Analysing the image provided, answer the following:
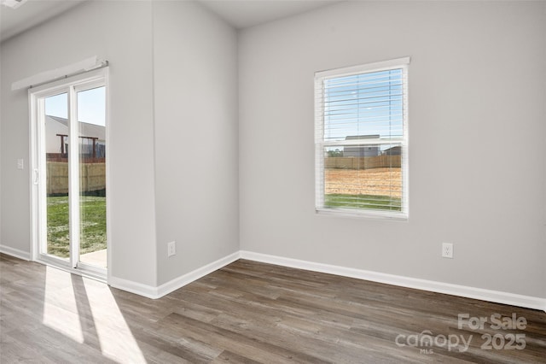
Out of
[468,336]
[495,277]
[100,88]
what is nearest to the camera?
[468,336]

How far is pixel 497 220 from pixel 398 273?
935 mm

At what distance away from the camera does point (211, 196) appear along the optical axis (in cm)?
329

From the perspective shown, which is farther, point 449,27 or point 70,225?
point 70,225

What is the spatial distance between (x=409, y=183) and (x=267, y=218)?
1.58 metres

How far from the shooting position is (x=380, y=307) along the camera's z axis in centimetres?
243

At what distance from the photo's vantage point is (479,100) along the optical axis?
251 cm

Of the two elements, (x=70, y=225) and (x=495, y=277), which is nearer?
(x=495, y=277)

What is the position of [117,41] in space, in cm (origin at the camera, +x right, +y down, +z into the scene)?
(-142, -128, 278)

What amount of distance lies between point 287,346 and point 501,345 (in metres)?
1.34

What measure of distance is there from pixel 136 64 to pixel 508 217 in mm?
3377

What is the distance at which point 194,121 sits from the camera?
305 centimetres

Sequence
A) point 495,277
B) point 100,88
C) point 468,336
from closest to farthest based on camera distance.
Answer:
point 468,336 → point 495,277 → point 100,88

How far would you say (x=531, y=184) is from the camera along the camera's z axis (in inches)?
93.7

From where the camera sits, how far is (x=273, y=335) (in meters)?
2.04

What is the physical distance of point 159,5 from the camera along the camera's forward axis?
8.54 feet

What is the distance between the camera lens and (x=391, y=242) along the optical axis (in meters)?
2.90

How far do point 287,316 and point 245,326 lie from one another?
34 cm

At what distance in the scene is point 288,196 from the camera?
340cm

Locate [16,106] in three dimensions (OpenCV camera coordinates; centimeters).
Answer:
(-320, -94, 379)

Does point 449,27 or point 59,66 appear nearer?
point 449,27

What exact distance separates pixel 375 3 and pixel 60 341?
12.1 ft

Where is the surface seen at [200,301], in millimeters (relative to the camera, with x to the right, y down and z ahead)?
(-613, 999, 2549)
